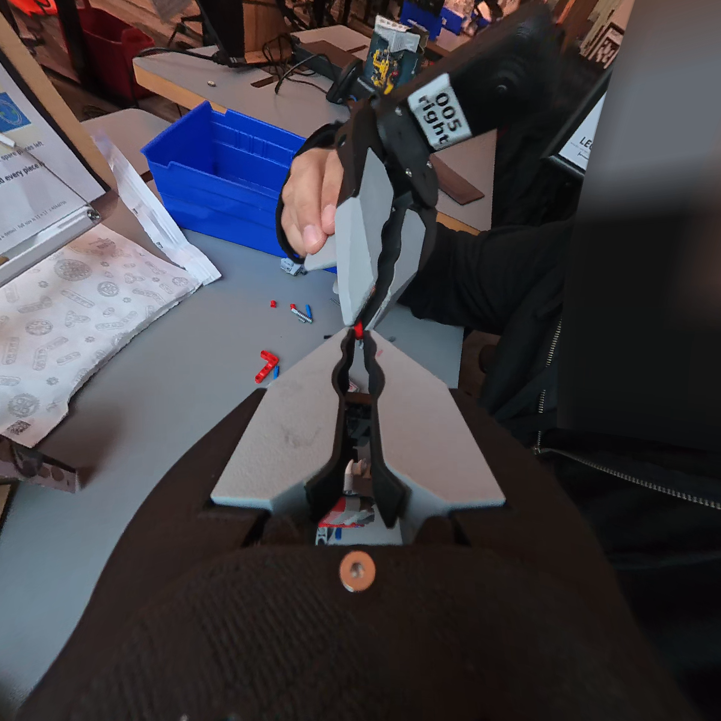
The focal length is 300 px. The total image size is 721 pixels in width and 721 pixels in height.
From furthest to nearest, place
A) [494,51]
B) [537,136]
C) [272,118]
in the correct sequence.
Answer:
[537,136] → [272,118] → [494,51]

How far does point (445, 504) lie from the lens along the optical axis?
0.06 m

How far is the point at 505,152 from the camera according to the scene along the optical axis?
103.2 centimetres

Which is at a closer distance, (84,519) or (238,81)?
(84,519)

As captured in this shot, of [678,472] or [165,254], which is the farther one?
[165,254]

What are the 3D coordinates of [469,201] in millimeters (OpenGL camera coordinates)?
(235, 344, -652)

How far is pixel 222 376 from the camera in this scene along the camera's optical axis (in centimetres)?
34.8

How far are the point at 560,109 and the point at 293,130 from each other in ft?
2.87

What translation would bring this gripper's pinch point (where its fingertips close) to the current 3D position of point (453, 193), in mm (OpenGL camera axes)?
(198, 342, -493)

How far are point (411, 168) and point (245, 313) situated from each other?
289mm

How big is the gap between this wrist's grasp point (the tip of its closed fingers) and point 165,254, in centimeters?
40.7

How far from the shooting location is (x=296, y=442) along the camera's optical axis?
0.08 m

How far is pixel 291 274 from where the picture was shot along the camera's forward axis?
1.544 ft

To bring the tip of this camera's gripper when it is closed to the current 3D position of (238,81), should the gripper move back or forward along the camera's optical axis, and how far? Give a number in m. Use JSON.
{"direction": "forward", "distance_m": 0.498}

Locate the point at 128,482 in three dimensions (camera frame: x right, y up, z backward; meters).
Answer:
(-0.205, -0.108, -0.268)

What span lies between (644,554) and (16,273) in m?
0.55

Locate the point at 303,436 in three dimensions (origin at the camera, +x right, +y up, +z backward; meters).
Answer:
(-0.015, -0.020, -0.079)

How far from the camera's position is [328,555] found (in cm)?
5.2

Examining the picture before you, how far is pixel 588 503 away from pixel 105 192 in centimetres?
59.1

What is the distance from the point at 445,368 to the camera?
1.501ft

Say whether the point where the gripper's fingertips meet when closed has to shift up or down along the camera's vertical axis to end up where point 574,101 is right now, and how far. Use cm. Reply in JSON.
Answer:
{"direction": "up", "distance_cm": 88.6}

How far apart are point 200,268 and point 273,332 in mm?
131

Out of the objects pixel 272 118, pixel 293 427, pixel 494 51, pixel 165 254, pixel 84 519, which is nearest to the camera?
pixel 293 427

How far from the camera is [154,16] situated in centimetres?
262.1

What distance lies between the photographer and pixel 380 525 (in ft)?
1.01

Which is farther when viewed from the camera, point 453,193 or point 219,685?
point 453,193

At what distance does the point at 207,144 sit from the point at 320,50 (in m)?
0.61
